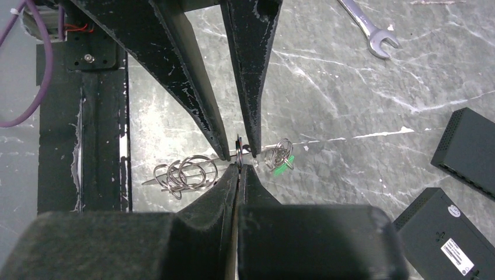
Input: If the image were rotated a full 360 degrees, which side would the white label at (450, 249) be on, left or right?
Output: Right.
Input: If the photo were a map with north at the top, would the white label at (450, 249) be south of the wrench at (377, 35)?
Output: Yes.
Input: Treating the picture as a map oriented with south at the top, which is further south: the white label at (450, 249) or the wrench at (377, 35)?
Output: The wrench.
